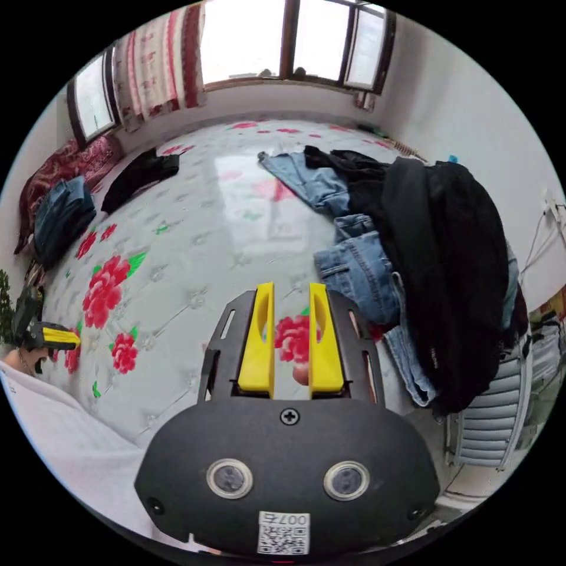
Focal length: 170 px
Compare the depth of the spot at (287, 148) and the spot at (372, 167). Which is farther?
[A] the spot at (372, 167) [B] the spot at (287, 148)

B

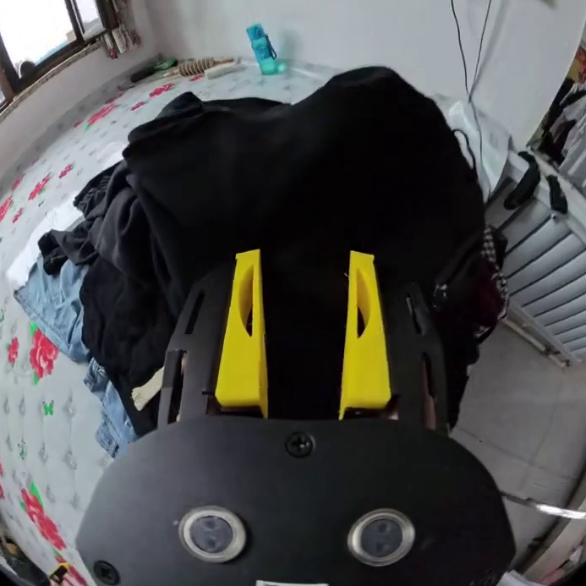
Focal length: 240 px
Compare the depth of the spot at (240, 424) and the spot at (265, 82). Which is farther?
[A] the spot at (265, 82) [B] the spot at (240, 424)

A

